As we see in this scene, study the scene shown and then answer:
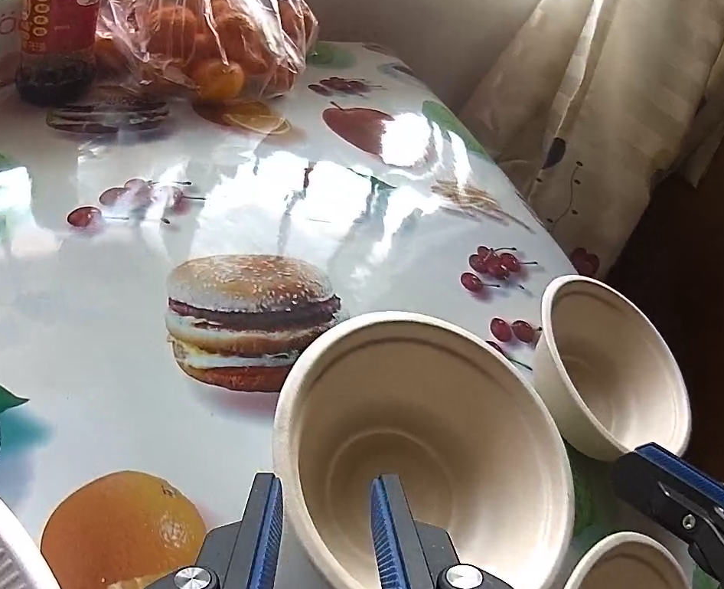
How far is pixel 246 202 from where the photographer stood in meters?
0.28

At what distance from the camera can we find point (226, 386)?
0.20 meters

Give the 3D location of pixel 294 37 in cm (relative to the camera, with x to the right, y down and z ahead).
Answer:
(-5.6, -23.9, 38.6)

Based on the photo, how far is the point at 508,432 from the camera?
20.2 centimetres

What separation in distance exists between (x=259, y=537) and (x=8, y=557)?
87mm

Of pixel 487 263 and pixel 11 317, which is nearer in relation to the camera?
pixel 11 317

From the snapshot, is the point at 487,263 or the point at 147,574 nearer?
the point at 147,574

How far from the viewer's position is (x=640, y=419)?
270 millimetres

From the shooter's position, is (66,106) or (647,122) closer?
(66,106)

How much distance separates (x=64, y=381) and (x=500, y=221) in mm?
337

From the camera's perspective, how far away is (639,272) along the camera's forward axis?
0.90 m

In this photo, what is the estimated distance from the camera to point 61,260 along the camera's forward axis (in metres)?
0.20

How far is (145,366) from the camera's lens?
7.30 inches

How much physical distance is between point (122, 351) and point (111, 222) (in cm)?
8.4

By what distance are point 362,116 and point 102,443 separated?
1.204 ft

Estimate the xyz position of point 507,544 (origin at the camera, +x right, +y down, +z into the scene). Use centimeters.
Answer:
(6.5, 10.3, 17.3)

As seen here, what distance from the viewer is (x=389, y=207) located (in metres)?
0.34

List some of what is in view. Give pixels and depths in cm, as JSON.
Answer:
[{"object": "fruit-print table", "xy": [142, 215], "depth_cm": 24.1}, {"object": "red-labelled jar", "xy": [62, 16], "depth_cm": 23.5}, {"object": "curtain", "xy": [617, 47], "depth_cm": 44.0}]
